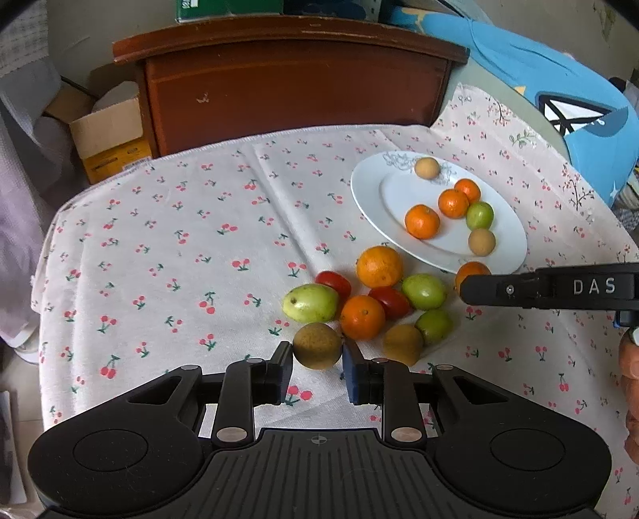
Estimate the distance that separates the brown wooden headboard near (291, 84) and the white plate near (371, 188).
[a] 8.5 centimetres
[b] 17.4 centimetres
b
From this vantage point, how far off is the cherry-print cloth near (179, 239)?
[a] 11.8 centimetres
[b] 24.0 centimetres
b
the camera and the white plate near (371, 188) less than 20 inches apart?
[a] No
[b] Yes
b
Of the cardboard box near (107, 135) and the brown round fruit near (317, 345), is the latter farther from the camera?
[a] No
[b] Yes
a
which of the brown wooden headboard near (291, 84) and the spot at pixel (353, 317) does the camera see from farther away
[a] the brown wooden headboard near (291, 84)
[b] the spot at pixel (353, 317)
a
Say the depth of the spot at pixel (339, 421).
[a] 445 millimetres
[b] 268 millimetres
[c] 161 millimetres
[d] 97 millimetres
c
